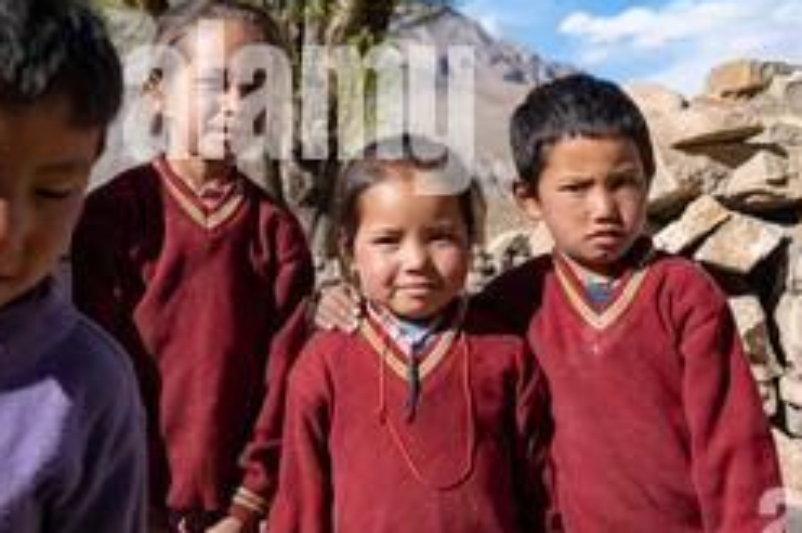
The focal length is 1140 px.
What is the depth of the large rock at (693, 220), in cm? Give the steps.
Edge pixels: (661, 249), (719, 200)
Physical size ≈ 32.4 cm
Size in pixels = sqrt((719 - 661)^2 + (249 - 200)^2) = 76 px
Depth = focal length * physical size / size in pixels = 1140 * 32.4 / 76 = 486.0 cm
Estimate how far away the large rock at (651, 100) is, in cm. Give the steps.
Edge pixels: (628, 95), (684, 95)
Physical size ≈ 31.1 cm
Size in pixels = 684 - 628 = 56 px
Depth = focal length * physical size / size in pixels = 1140 * 31.1 / 56 = 633.1 cm
